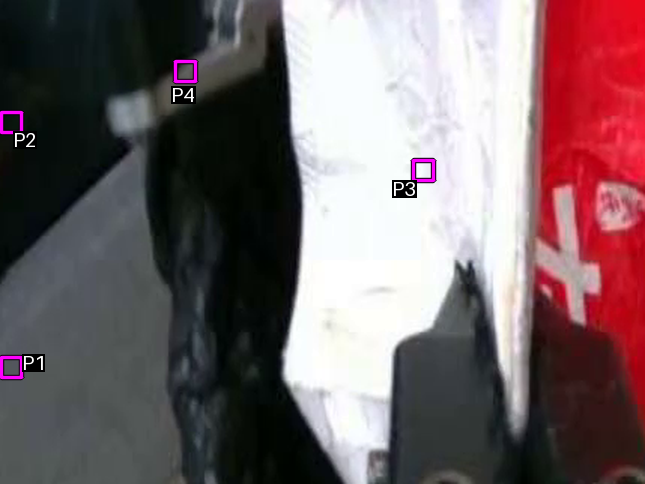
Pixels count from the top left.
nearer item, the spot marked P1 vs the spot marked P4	the spot marked P4
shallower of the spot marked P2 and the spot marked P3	the spot marked P3
